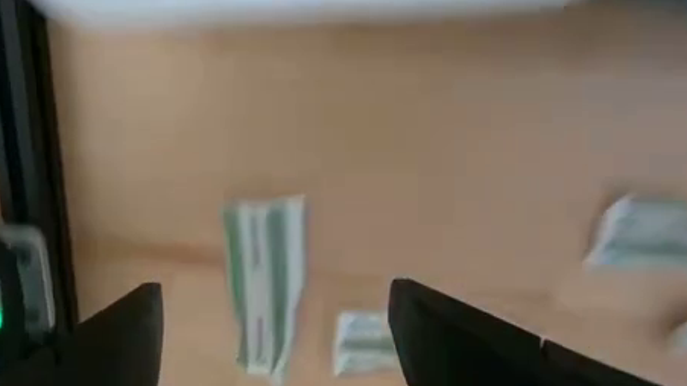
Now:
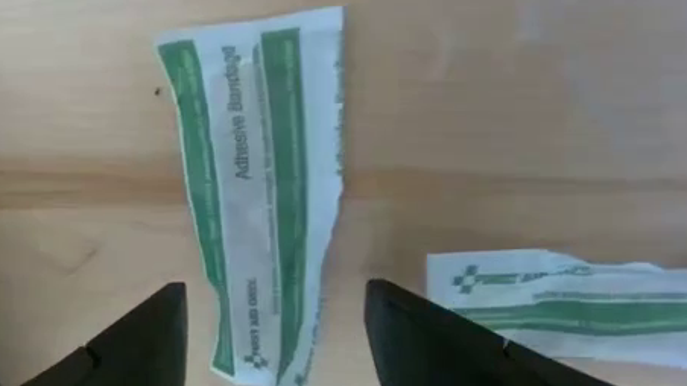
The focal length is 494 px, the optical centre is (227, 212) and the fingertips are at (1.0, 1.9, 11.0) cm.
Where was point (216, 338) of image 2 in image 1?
[238, 345]
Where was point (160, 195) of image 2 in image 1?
[213, 264]
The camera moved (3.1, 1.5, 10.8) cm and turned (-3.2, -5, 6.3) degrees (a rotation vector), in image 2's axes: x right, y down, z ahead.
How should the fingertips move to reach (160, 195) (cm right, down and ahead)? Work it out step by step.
Same point in image 1: (213, 264)
Lens distortion: small
With the camera's turn undone = (213, 264) rotated by (3.2, 5, -6.3) degrees = (260, 235)
Shift in x = 260 - 160 = 100 px
Pixels from centre = 260 - 227 = 33 px
Depth = (focal length * move right - pixels from centre * move ahead) / shift = (494 * 3.1 - 33 * 10.8) / 100 = (1531.4 - 356.4) / 100 = 1175 / 100 = 11.8 cm
Right of the camera = (x - centre x) * depth / focal length = (160 - 227) * 11.8 / 494 = -1.6 cm
Down from the camera = (y - centre y) * depth / focal length = (195 - 212) * 11.8 / 494 = -0.4 cm
Offset = (right, down, depth) - fingertips = (-1.6, -0.4, 11.8) - (1.0, 1.9, 11.0) = (-2.6, -2.3, 0.8) cm
Between the fingers? no
